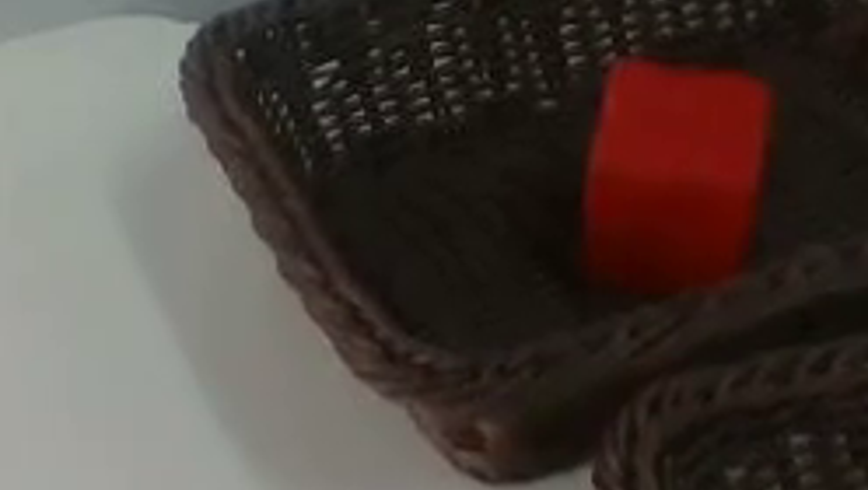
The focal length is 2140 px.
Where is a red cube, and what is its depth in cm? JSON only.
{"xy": [673, 173], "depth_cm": 60.8}
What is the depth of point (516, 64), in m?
0.708
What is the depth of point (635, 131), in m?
0.623
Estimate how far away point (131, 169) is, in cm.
72.0
